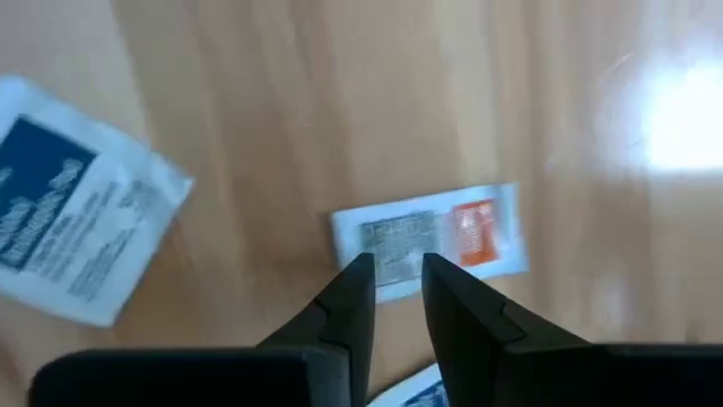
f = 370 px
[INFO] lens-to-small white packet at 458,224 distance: 122 mm.
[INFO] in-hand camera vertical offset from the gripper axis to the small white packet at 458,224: 7 mm up.
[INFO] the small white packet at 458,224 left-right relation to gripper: Right.
